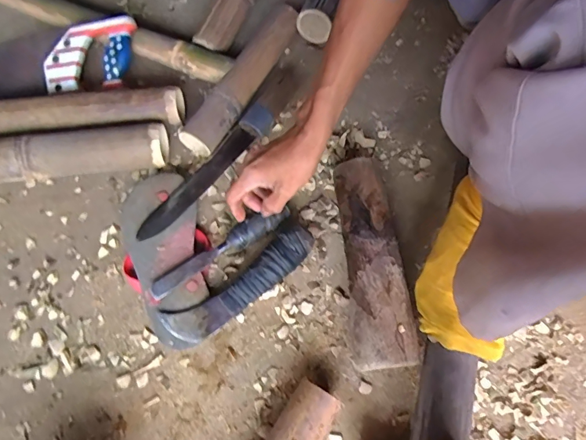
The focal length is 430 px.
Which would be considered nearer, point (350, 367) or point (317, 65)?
point (350, 367)

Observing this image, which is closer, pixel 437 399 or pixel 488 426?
pixel 437 399

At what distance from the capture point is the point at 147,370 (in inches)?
19.96

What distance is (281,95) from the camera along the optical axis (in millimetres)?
627

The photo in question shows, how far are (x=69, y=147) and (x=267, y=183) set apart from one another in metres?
0.287

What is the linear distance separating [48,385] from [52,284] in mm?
123

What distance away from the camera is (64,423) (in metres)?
0.483

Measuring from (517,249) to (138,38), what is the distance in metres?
0.599

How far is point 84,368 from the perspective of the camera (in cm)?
50.6

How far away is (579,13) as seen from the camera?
0.457 ft

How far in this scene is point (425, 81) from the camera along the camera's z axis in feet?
2.202

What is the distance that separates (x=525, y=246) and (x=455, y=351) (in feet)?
0.735

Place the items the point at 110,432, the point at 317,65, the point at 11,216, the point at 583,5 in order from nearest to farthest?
1. the point at 583,5
2. the point at 110,432
3. the point at 11,216
4. the point at 317,65

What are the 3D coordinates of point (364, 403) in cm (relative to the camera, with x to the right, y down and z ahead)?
(8.2, 21.2, 49.6)

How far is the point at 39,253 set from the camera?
564 millimetres

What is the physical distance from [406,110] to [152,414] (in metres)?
0.539

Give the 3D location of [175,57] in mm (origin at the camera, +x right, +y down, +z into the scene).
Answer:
(-176, -242, 636)

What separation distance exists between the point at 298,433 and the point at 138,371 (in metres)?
0.205

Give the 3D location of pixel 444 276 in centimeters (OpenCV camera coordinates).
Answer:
(16.2, 6.0, 45.9)

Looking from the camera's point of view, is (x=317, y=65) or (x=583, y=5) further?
(x=317, y=65)

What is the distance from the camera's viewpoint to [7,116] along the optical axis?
58.8 centimetres

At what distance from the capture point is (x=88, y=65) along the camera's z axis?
2.159 feet

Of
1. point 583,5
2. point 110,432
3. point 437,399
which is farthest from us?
point 110,432
